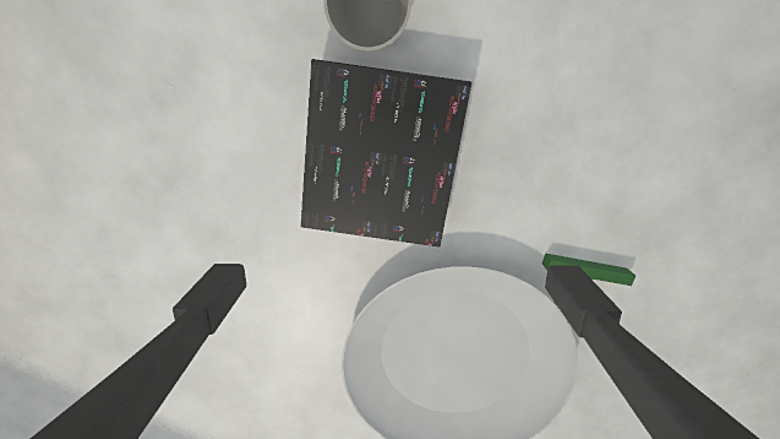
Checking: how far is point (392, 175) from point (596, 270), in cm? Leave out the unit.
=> 20
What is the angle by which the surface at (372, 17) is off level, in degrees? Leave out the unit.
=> 0
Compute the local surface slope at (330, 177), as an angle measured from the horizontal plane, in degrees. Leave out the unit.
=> 0
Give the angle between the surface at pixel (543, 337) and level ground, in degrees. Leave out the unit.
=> 30
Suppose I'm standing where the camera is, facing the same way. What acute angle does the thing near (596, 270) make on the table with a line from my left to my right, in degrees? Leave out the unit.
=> 10
